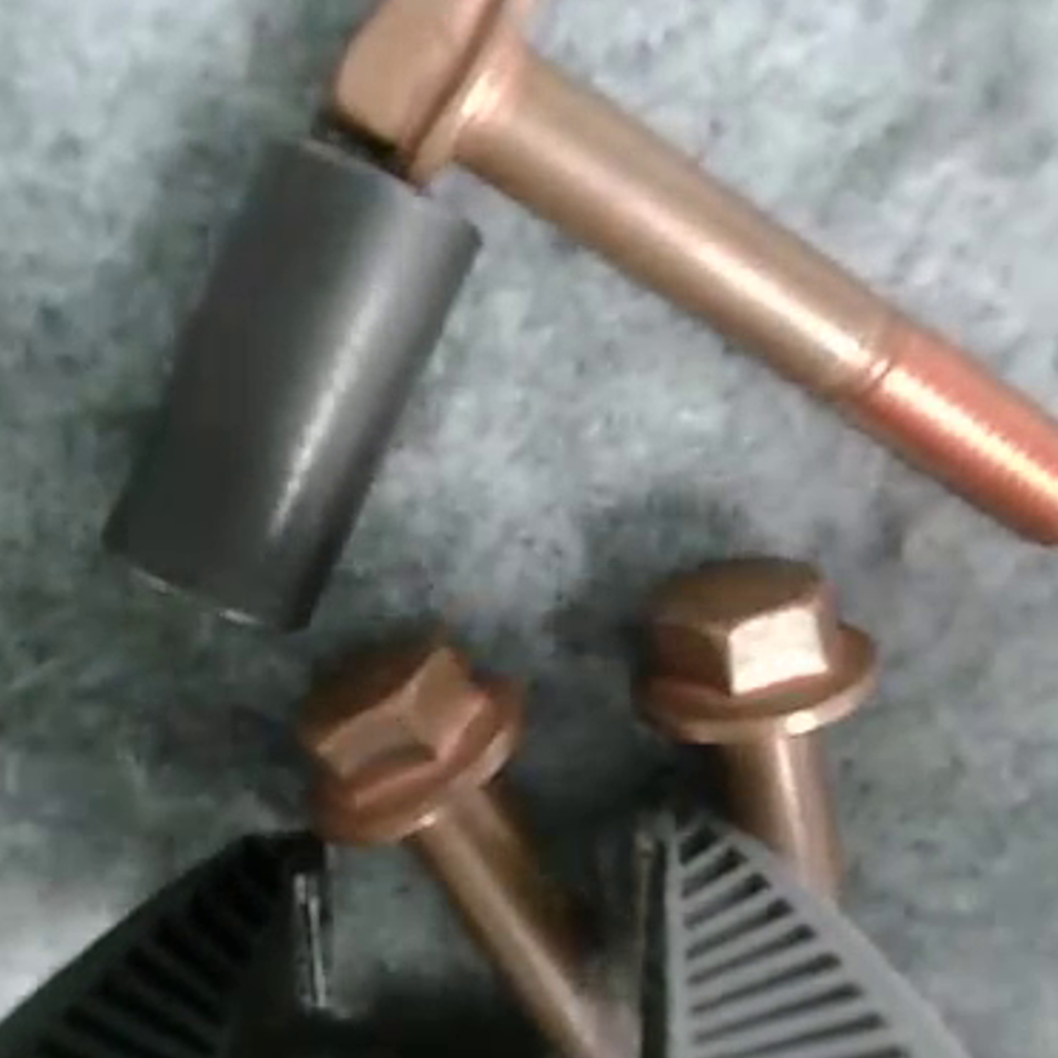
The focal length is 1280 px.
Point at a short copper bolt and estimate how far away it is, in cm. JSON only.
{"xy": [754, 654], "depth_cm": 10.3}
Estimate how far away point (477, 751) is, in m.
0.106
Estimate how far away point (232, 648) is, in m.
0.113
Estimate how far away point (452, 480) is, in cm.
11.1
